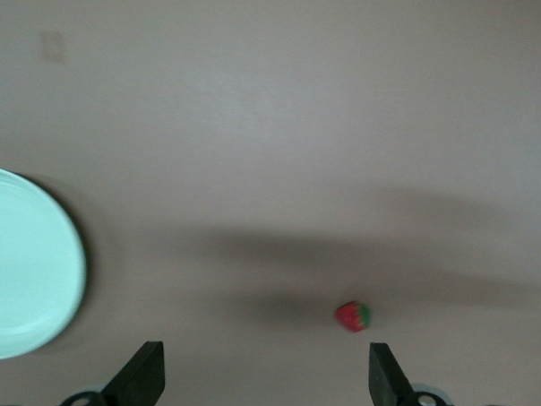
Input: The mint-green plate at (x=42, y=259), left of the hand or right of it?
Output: Left.
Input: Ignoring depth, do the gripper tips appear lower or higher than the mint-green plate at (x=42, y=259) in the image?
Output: Lower.
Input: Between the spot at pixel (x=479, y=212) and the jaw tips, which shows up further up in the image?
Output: The spot at pixel (x=479, y=212).
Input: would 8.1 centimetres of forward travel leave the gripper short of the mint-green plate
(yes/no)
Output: Yes.
